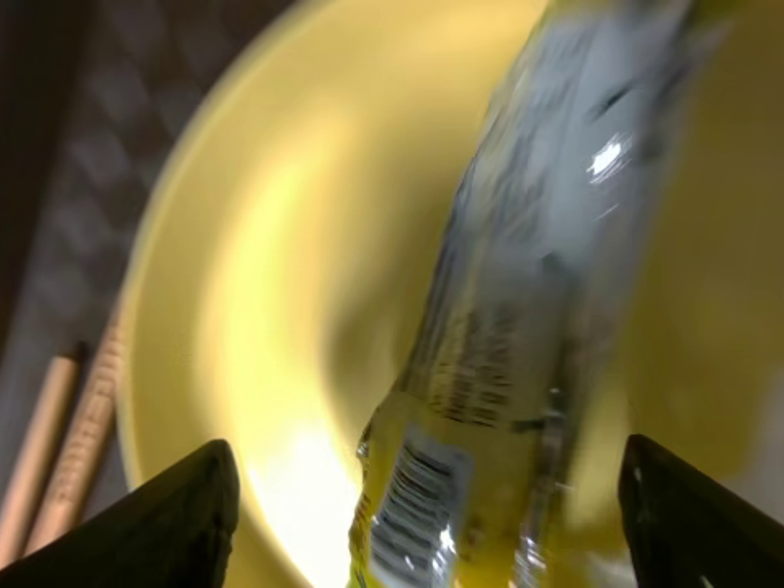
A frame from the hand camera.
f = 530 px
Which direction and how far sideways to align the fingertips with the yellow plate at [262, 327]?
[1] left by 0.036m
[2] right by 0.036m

1

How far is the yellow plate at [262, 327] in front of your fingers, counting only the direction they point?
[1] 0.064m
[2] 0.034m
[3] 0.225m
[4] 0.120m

2

